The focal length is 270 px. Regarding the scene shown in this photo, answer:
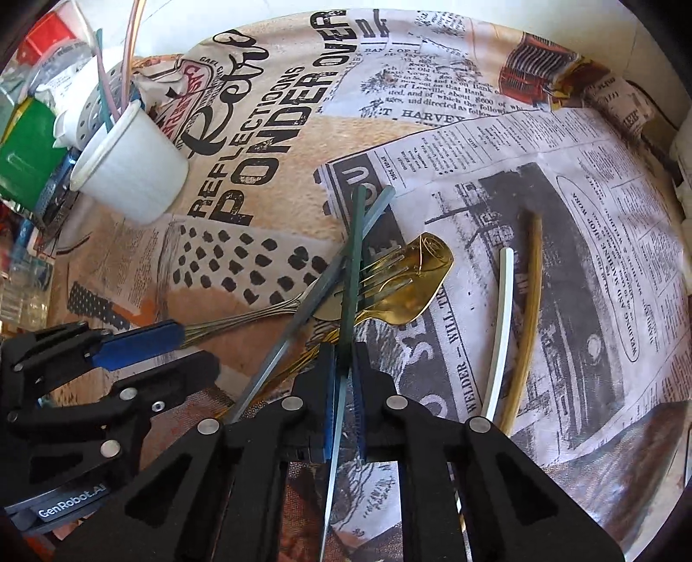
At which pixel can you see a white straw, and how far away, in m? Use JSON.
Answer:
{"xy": [500, 329], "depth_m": 0.109}

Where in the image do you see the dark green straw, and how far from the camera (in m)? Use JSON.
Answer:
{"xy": [351, 264], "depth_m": 0.130}

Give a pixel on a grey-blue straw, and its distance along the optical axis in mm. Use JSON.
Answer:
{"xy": [303, 311], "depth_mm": 138}

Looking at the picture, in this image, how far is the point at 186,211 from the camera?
0.616 ft

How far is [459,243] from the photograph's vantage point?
12.8cm

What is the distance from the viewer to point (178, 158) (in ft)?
0.63

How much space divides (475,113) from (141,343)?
269mm

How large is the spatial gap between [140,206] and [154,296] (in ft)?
0.26

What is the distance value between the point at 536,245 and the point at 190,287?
21.2cm

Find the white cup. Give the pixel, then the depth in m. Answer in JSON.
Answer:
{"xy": [130, 173], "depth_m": 0.145}

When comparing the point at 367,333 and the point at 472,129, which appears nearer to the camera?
the point at 367,333

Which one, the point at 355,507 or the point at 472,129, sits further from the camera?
the point at 472,129

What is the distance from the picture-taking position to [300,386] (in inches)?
3.48

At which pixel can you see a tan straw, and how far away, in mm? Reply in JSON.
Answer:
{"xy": [530, 311], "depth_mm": 106}

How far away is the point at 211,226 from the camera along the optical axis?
17.4 cm

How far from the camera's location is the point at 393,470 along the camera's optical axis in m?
0.10

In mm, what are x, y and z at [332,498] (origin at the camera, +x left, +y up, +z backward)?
(3, -110, -105)

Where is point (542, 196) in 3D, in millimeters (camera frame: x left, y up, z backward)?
(-126, 55, -123)

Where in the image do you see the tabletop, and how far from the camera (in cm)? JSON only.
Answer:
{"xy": [281, 143], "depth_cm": 18.4}

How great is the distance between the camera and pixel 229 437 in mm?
65

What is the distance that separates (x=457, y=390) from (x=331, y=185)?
5.36 inches

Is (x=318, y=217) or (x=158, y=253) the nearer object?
(x=318, y=217)

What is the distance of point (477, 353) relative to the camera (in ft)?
0.37
